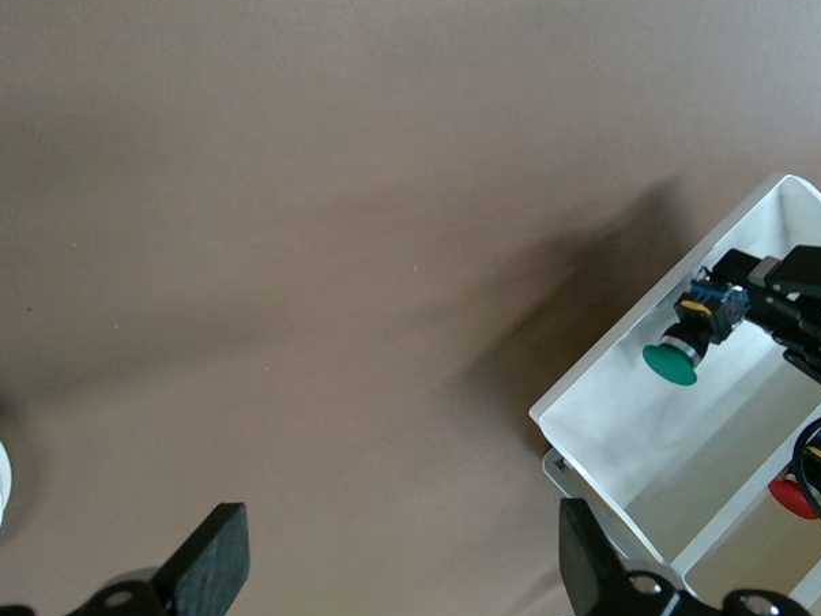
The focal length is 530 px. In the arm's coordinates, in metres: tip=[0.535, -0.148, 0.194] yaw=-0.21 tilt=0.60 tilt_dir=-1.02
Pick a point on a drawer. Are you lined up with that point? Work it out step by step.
Drawer: pixel (641, 450)
Going straight down, the gripper lands at: (280, 273)
Error right in the picture: about 0.257 m
Error up in the picture: about -0.190 m
Picture right, in the arm's axes = (cos(yaw), sin(yaw)) = (cos(-0.21), sin(-0.21)) = (0.978, -0.208)
Picture up, in the arm's axes = (-sin(yaw), cos(yaw)) = (0.208, 0.978)
Move = error right * picture right + error up * picture up = 0.257 * (0.978, -0.208) + (-0.190) * (0.208, 0.978) = (0.212, -0.239) m
New position = tip + move = (0.535, -0.148) + (0.212, -0.239) = (0.747, -0.387) m
Distance to move = sqrt(0.212^2 + (-0.239)^2) = 0.319 m
Lined up (within 0.02 m)? 0.319 >= 0.02, so no
